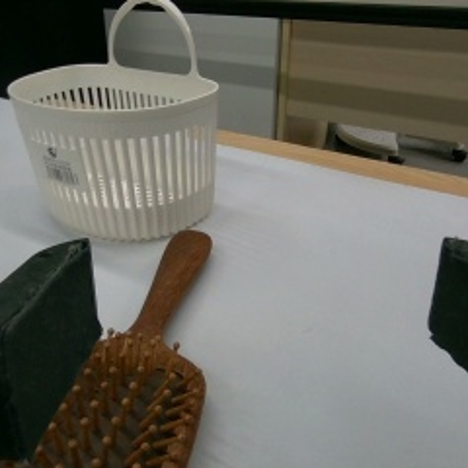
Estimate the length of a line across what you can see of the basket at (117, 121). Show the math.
Physical size: about 15.0 cm
Opposite edges: (36, 174), (218, 84)
Size in the image = sqrt((218 - 36)^2 + (174 - 84)^2) = 203 px
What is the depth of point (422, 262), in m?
0.30
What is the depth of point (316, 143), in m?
2.01
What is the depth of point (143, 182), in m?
0.29
